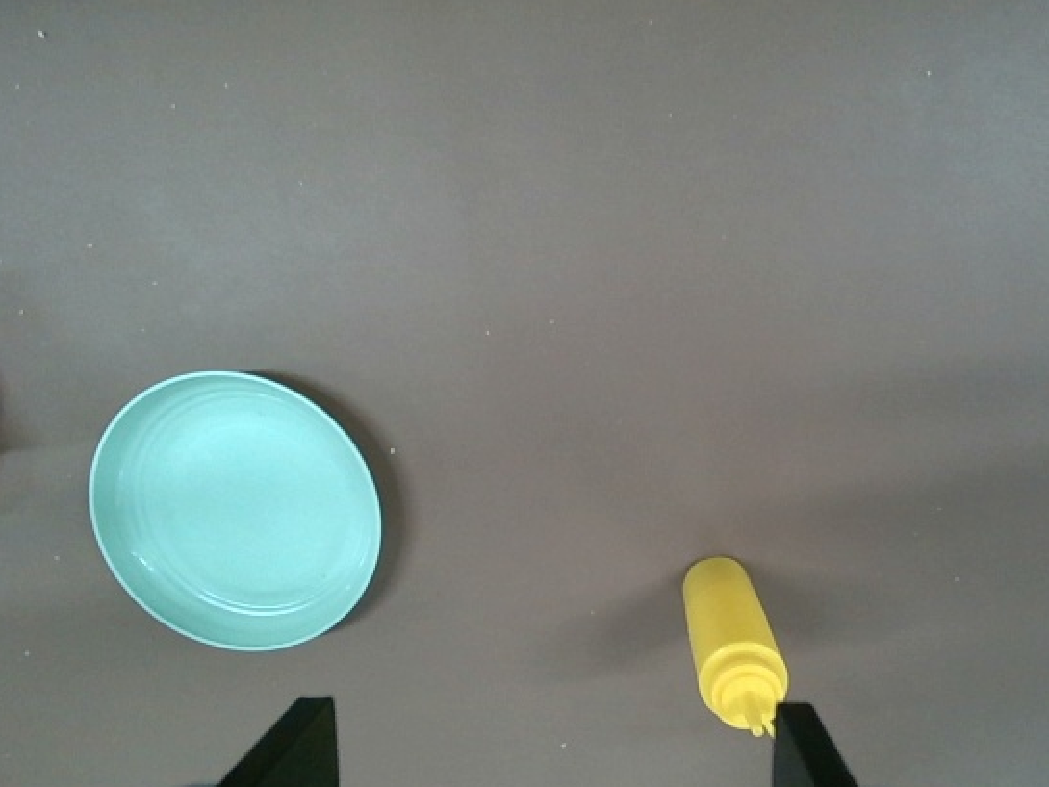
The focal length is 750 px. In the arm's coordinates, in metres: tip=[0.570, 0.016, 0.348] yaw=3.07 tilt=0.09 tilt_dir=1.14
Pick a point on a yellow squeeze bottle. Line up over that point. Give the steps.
Yellow squeeze bottle: pixel (741, 670)
Going straight down, the gripper lands at: (605, 432)
Error right in the picture ≈ 0.072 m
Error up in the picture ≈ -0.096 m
Picture right, in the arm's axes = (cos(yaw), sin(yaw)) = (cos(3.07), sin(3.07)) = (-0.997, 0.072)
Picture up, in the arm's axes = (-sin(yaw), cos(yaw)) = (-0.072, -0.997)
Move = error right × picture right + error up × picture up = 0.072 × (-0.997, 0.072) + (-0.096) × (-0.072, -0.997) = (-0.065, 0.101) m
Goal = tip + move = (0.570, 0.016) + (-0.065, 0.101) = (0.505, 0.117) m
Length of the move = √((-0.065)² + 0.101²) = 0.120 m
Lined up to begin with (within 0.02 m)? 0.120 ≥ 0.02, so no
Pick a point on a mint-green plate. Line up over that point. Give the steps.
Mint-green plate: pixel (231, 497)
Going straight down, the gripper lands at: (605, 432)
Error right in the picture ≈ -0.262 m
Error up in the picture ≈ -0.042 m
Picture right, in the arm's axes = (cos(yaw), sin(yaw)) = (cos(3.07), sin(3.07)) = (-0.997, 0.072)
Picture up, in the arm's axes = (-sin(yaw), cos(yaw)) = (-0.072, -0.997)
Move = error right × picture right + error up × picture up = -0.262 × (-0.997, 0.072) + (-0.042) × (-0.072, -0.997) = (0.264, 0.023) m
Goal = tip + move = (0.570, 0.016) + (0.264, 0.023) = (0.834, 0.039) m
Length of the move = √(0.264² + 0.023²) = 0.265 m
Lined up to begin with (within 0.02 m)? 0.265 ≥ 0.02, so no
